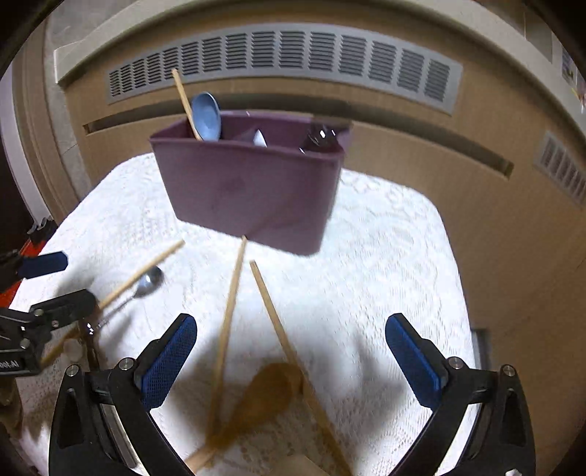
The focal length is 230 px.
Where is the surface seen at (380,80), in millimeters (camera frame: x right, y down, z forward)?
(110, -208, 206)

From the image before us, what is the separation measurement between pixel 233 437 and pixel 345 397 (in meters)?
0.082

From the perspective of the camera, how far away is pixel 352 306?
180mm

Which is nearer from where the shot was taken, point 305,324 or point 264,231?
point 305,324

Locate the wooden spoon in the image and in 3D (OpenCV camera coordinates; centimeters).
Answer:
[264,395], at (-1.9, 9.9, 12.8)

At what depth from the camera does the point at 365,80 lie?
8.33 inches

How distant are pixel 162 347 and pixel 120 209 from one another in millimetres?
284

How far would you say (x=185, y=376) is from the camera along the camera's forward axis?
132 mm

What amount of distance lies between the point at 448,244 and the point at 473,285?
1.034 ft

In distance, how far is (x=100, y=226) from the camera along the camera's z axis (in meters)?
0.230

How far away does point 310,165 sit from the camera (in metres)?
0.144

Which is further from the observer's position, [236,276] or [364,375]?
[236,276]

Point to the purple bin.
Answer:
(253,190)

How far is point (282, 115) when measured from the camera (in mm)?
201

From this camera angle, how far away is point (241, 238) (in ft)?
0.740

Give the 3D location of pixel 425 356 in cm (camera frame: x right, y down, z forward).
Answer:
(5.1, 4.2, 6.8)

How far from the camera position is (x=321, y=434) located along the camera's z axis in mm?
111

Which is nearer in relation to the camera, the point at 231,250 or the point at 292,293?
the point at 292,293

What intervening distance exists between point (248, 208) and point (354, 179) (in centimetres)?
17.8
